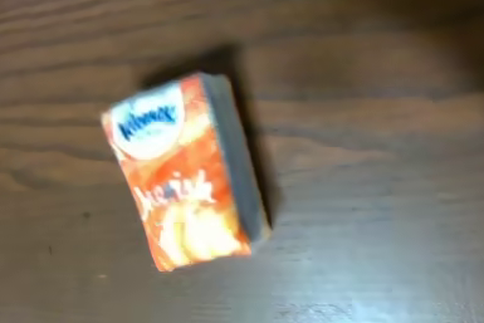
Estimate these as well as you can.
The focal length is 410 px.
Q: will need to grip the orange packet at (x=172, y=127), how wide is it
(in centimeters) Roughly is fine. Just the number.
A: 5
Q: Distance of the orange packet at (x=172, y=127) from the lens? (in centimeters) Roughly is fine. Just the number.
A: 16
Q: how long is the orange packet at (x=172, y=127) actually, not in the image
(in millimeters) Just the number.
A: 71
